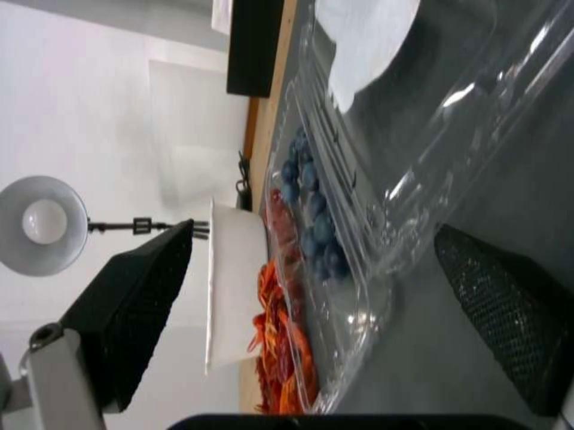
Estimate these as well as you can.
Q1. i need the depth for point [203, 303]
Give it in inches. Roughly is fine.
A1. 46

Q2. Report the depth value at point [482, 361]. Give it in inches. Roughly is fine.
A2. 4

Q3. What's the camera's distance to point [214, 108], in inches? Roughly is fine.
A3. 27

